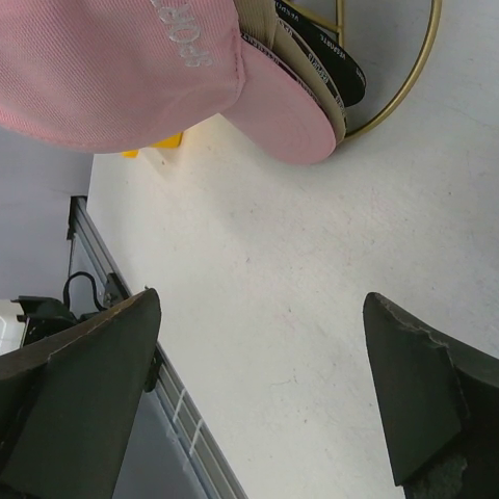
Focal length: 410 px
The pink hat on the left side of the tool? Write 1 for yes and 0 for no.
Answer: 1
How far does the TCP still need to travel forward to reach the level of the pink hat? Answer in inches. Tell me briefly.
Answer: 2.0 in.
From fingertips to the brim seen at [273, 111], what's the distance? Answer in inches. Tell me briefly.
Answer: My estimate: 4.3 in.
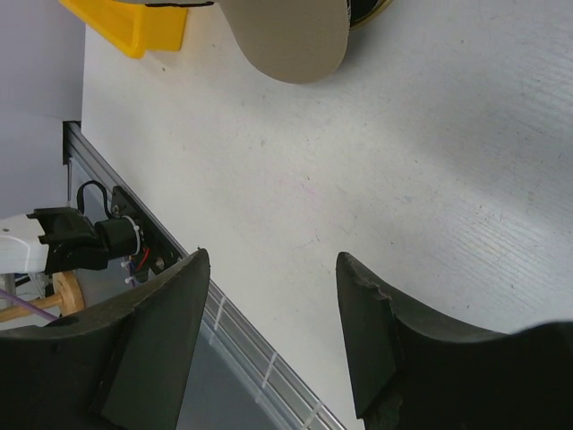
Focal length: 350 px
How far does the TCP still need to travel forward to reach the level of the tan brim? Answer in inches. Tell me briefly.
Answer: 6.4 in.
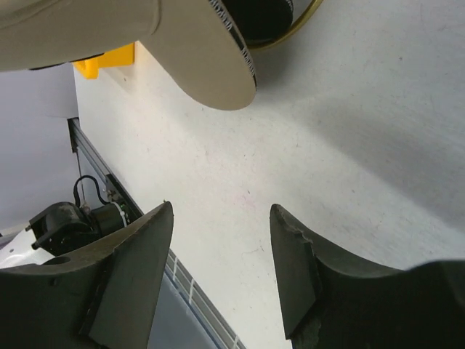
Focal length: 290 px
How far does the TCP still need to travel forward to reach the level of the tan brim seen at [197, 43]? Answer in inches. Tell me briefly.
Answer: 2.2 in.
